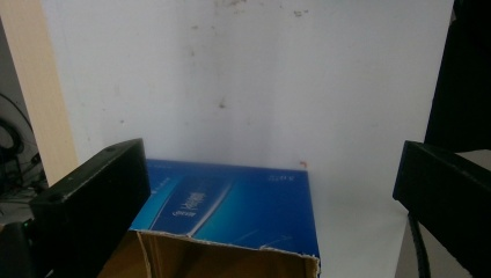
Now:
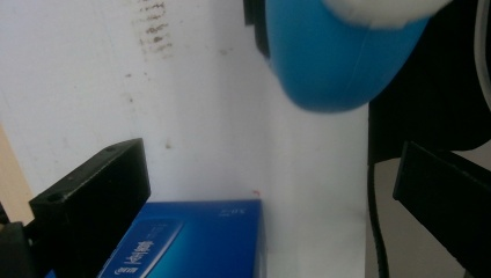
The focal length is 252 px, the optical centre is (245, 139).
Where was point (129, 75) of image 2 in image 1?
[195, 27]
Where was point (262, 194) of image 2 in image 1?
[309, 165]
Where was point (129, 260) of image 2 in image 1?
[184, 205]
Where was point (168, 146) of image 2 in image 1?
[222, 105]
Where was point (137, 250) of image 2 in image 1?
[190, 199]
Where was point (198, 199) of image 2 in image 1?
[242, 164]
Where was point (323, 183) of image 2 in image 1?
[374, 161]
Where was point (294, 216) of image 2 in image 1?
[338, 192]
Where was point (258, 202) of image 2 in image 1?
[305, 173]
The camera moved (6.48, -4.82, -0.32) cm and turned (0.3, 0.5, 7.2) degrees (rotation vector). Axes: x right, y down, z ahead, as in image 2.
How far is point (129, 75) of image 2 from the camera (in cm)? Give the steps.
In image 1: (195, 27)
Lens distortion: small
Without the rotation = (195, 27) rotated by (-0.3, -0.5, -7.2) degrees = (179, 36)
Parallax in x = 179 - 129 = 50 px
Pixels from centre = 179 - 245 = -66 px
Depth = (focal length · move right - pixels from centre · move ahead) / parallax = (252 · 6.48 - (-66) · (-0.32)) / 50 = (1632.96 - 21.12) / 50 = 1611.84 / 50 = 32.2 cm
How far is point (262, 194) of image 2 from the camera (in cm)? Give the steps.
In image 1: (309, 165)
Lens distortion: small
Without the rotation = (309, 165) rotated by (-0.3, -0.5, -7.2) degrees = (310, 158)
Parallax in x = 310 - 262 = 48 px
Pixels from centre = 310 - 245 = 65 px
Depth = (focal length · move right - pixels from centre · move ahead) / parallax = (252 · 6.48 - 65 · (-0.32)) / 48 = (1632.96 - (-20.8)) / 48 = 1653.76 / 48 = 34.5 cm
